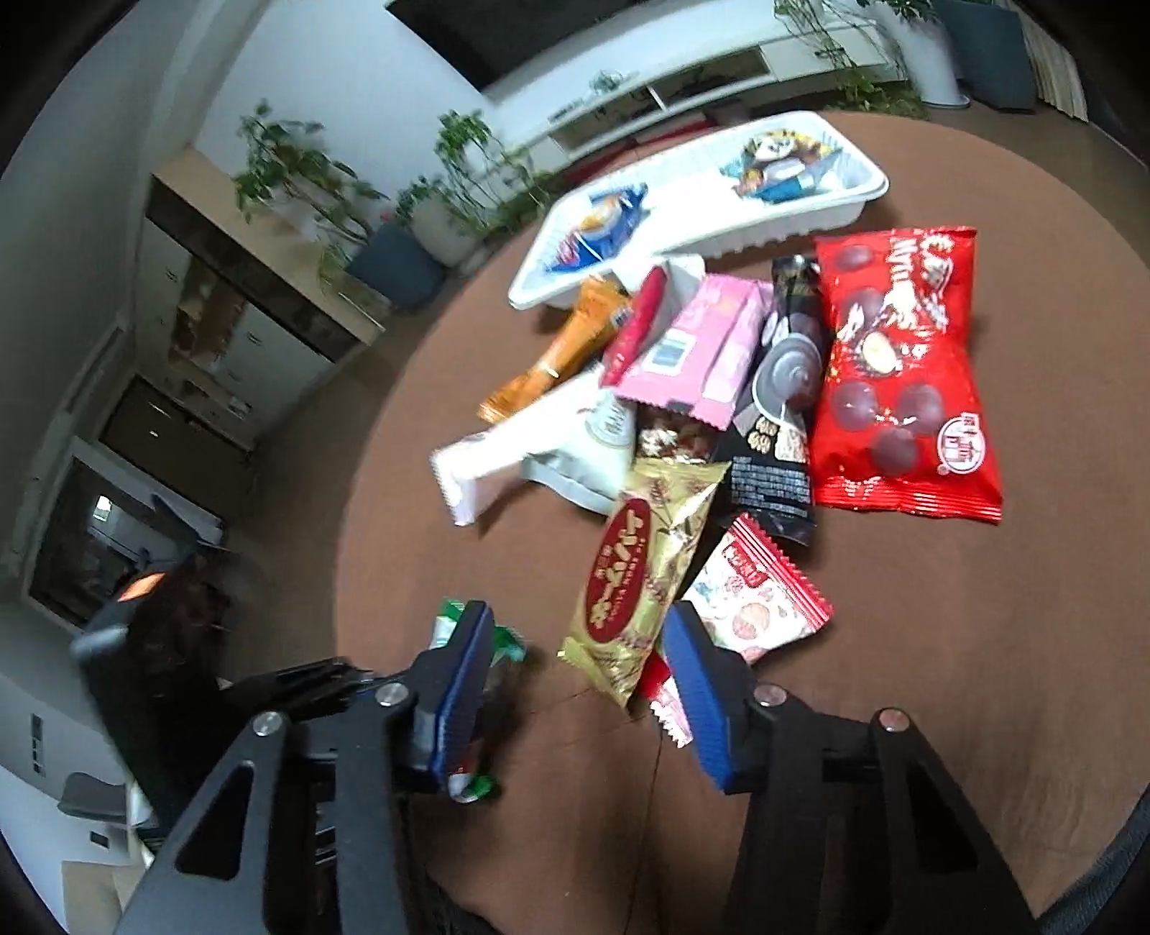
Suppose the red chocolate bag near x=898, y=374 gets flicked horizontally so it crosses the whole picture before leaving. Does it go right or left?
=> Left.
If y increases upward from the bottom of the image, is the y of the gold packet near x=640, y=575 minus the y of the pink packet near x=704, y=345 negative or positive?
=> Negative.
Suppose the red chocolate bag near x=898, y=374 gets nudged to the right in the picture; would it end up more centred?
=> No.
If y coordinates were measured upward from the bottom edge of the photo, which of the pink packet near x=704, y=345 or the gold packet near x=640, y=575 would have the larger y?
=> The pink packet.
